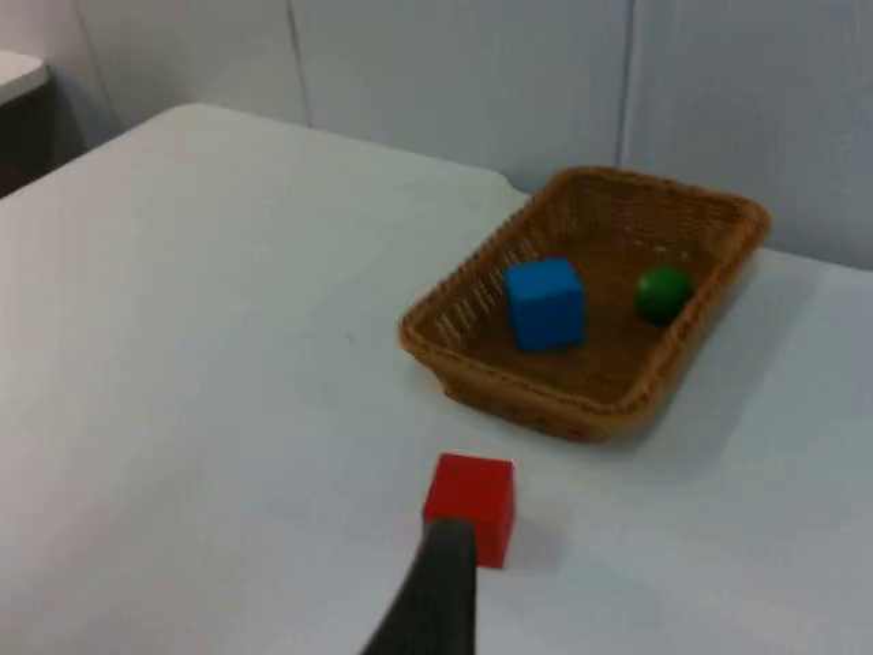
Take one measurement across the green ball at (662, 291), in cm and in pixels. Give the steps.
True span ~ 4.6 cm
Endpoints: (644, 318), (678, 269)
Apparent span = sqrt((678 - 644)**2 + (318 - 269)**2) = 60 px
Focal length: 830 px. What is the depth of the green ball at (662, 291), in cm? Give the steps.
Distance from the camera = focal length * true span / apparent span = 830 * 4.6 / 60 = 63.6 cm
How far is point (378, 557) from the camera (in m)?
0.53
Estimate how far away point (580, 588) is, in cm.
50.0
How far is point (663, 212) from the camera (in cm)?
73.0
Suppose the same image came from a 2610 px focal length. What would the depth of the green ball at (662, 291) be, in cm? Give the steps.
Distance from the camera = focal length * true span / apparent span = 2610 * 4.6 / 60 = 200.1 cm
